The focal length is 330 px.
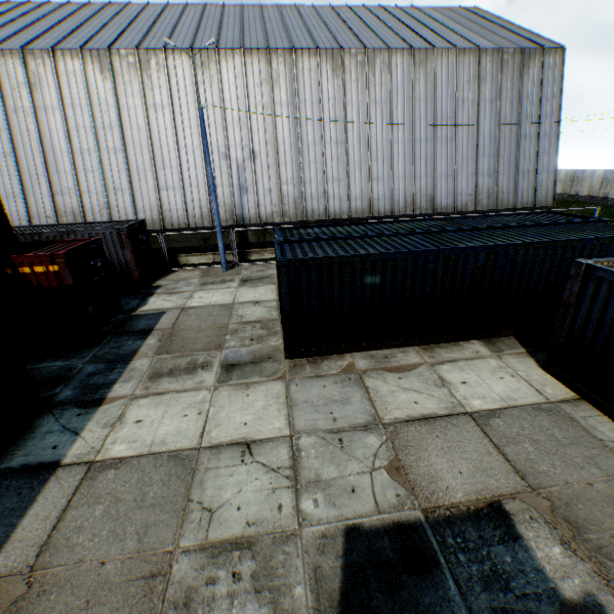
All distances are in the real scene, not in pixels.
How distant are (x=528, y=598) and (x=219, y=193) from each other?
21.0 metres

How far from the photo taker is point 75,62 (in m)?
18.3

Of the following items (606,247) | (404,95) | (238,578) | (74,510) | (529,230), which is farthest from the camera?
(404,95)

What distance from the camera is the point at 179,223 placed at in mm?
20258

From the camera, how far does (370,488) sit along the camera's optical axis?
224 inches

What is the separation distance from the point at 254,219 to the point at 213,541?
59.6 feet

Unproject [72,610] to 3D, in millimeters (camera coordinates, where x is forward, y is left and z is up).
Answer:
(4309, 3079, -3986)

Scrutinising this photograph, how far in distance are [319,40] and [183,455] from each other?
79.9 feet

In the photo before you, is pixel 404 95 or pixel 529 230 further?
pixel 404 95

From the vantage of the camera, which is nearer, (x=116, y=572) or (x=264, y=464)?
(x=116, y=572)

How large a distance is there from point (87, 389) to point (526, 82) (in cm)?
2860

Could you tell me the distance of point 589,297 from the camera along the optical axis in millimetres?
7172

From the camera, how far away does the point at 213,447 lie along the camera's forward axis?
6.74 metres

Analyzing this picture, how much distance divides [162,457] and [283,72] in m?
21.2

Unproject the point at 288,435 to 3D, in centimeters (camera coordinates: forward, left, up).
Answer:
(694, 39, -273)

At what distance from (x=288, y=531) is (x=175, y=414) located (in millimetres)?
3961

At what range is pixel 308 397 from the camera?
26.5 feet

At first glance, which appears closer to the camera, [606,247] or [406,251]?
[406,251]

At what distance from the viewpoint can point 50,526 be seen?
5385mm

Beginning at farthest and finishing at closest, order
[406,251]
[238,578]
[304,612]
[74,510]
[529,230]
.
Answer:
1. [529,230]
2. [406,251]
3. [74,510]
4. [238,578]
5. [304,612]

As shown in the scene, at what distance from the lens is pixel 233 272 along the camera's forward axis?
1824 cm

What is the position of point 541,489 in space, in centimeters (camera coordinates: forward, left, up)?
(549, -402, -313)

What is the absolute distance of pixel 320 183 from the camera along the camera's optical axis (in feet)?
68.0
